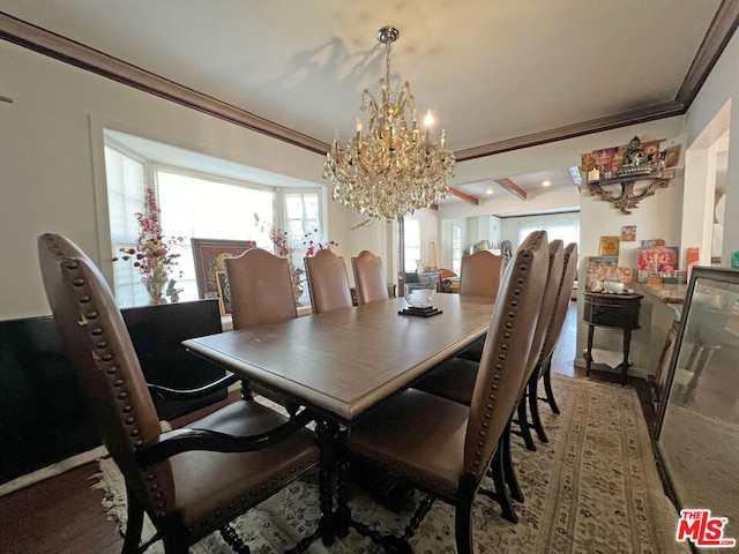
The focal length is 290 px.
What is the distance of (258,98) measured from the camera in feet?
7.85

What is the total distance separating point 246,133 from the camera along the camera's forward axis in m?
2.73

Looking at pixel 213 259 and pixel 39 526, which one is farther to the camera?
pixel 213 259

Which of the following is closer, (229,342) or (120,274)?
(229,342)

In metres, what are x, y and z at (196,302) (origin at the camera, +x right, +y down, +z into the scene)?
(-1.30, 0.20, 2.21)

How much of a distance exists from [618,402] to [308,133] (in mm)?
3688

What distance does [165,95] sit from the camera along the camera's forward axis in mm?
2193

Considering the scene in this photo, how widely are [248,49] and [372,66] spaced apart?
79 cm

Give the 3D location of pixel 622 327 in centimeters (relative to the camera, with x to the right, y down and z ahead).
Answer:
(225, 45, 261)

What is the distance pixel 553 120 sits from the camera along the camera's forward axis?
281cm

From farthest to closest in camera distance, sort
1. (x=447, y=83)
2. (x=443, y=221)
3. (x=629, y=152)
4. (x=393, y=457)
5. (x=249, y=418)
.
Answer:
(x=443, y=221) → (x=629, y=152) → (x=447, y=83) → (x=249, y=418) → (x=393, y=457)

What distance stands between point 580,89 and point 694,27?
667 millimetres

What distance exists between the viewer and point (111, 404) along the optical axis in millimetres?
681

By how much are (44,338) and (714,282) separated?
3521 mm

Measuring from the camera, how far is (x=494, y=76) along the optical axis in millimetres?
2121

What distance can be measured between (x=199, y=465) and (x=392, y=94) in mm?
2558

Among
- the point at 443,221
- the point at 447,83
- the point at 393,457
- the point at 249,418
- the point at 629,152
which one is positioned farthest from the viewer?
the point at 443,221

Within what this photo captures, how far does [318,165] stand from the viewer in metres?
3.44

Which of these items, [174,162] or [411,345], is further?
[174,162]

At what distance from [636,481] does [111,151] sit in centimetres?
392

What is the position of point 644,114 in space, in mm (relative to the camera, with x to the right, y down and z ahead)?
(2448, -1442, 2605)

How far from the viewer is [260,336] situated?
1521 mm

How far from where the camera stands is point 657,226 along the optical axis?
2684 mm
